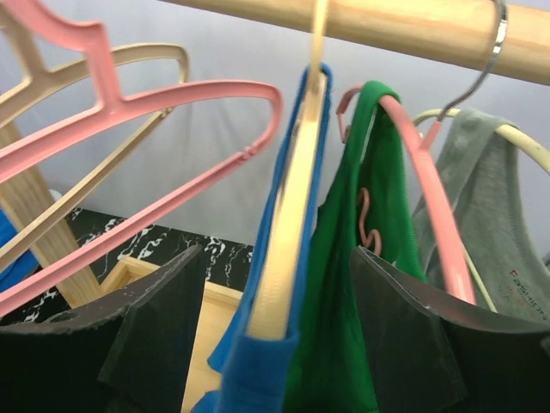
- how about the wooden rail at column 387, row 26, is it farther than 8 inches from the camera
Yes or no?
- no
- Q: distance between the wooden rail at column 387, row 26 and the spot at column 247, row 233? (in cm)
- Looks like 60.7 centimeters.
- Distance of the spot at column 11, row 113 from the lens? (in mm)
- The depth is 250 millimeters.
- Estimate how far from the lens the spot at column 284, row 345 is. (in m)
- Depth: 0.136 meters.
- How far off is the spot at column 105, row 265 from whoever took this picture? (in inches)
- I'd estimate 26.7 inches.
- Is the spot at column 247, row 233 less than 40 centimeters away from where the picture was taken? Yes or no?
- no
